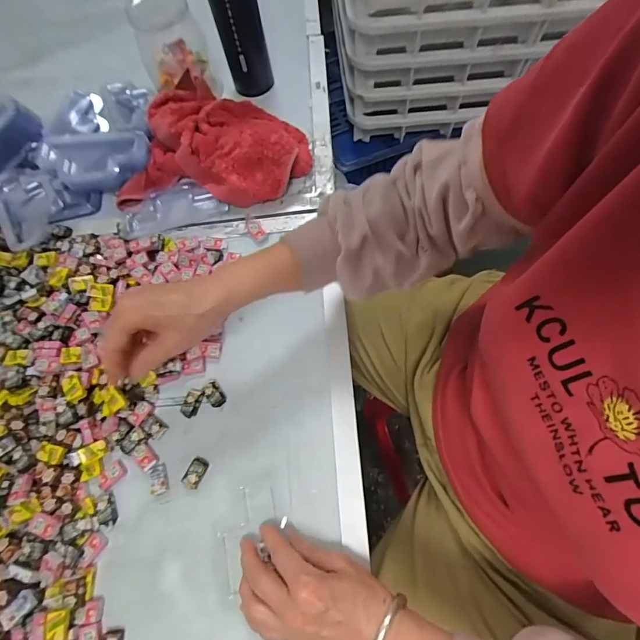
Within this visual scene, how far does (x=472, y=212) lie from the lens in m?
0.29

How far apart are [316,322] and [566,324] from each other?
25.7 cm

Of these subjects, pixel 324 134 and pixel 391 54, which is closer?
pixel 324 134

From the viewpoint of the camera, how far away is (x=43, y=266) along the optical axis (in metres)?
0.48

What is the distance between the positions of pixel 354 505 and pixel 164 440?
0.674ft

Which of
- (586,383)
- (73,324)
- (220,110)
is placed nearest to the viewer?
(586,383)

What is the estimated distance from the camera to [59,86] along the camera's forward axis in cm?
70.3

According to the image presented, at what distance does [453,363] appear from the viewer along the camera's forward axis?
0.40m

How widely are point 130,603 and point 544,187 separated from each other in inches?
18.61

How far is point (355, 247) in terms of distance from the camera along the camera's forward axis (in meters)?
0.33

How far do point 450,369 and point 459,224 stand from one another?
16.5cm

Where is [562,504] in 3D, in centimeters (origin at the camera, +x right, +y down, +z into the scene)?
(14.7, 11.2, 23.6)

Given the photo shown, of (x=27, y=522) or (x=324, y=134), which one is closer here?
(x=27, y=522)

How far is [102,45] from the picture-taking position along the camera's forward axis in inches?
28.73

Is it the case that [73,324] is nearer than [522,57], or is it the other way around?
[73,324]

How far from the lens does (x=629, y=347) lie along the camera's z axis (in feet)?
0.63

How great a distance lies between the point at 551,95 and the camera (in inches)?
8.54

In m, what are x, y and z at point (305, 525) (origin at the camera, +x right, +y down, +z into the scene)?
(-0.014, 0.194, 0.366)

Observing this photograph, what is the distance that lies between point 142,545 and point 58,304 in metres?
0.28

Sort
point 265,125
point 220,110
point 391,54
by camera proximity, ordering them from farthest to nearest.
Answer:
point 391,54 > point 220,110 > point 265,125

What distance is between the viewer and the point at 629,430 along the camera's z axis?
0.649 ft

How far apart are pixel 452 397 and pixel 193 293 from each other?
0.26 metres

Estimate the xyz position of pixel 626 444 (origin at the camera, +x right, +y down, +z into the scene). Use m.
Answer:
(0.157, 0.064, 0.200)
